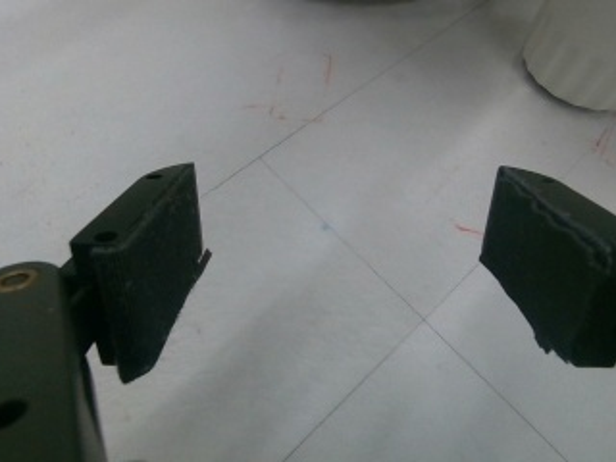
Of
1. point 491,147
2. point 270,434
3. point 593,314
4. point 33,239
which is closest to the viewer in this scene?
point 593,314

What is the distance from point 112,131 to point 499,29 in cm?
19.6

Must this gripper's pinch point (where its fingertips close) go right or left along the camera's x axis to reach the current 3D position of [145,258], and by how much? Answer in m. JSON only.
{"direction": "left", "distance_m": 0.038}

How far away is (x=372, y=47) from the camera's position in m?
0.206

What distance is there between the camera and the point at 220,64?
0.654ft

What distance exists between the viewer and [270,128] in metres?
0.183

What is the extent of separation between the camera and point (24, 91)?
0.622 feet

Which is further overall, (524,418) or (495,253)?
(524,418)

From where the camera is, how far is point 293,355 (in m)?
0.140

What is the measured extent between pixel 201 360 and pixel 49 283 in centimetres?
7.6

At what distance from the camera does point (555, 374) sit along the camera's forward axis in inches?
5.45

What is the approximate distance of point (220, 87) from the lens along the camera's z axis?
19.3 centimetres

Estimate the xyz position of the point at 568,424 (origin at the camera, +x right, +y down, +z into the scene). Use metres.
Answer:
(0.084, 0.062, 0.131)

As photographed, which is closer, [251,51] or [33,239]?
[33,239]

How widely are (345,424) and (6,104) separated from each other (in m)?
0.194

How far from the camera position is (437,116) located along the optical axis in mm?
187

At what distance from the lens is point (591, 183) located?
0.563 ft

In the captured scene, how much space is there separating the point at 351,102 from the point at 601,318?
0.142 meters

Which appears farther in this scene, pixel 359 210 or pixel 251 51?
pixel 251 51

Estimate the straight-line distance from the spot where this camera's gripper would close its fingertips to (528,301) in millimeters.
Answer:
49

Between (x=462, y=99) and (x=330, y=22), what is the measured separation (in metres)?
0.079

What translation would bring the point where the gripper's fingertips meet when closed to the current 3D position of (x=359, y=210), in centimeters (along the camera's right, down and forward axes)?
(1.3, -0.3, 5.8)

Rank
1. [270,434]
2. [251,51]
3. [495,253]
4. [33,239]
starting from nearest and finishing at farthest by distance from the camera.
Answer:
[495,253] < [270,434] < [33,239] < [251,51]

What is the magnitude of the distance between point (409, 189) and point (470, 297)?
49mm

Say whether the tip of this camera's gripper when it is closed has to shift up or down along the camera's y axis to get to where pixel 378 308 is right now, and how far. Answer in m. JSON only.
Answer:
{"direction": "down", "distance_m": 0.032}

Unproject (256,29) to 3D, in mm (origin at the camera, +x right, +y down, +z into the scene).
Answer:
(-26, -101, 211)

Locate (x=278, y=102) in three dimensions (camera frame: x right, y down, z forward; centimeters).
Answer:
(-1.3, -5.8, 18.9)
